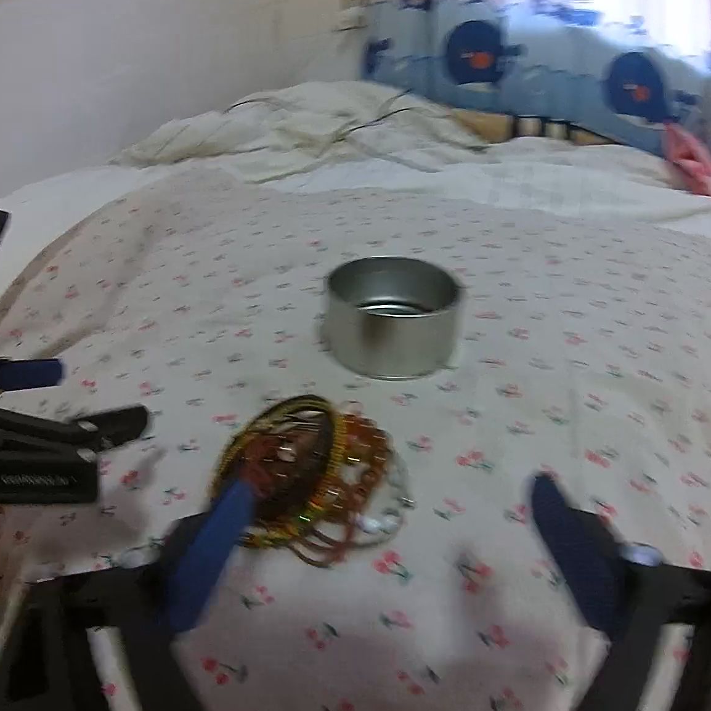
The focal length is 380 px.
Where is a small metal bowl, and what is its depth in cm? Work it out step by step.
Pixel: (412, 325)
Opposite edges: (326, 314), (457, 321)
Span in pixels = sqrt((457 - 326)^2 + (321 - 314)^2) = 131 px
Physical span ≈ 8.6 cm
Distance from the camera = focal length * physical span / span in pixels = 380 * 8.6 / 131 = 24.9 cm
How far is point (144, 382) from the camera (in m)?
0.255
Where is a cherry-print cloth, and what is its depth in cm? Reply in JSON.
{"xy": [686, 394], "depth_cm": 22.0}
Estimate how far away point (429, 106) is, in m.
0.836
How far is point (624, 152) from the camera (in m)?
0.722
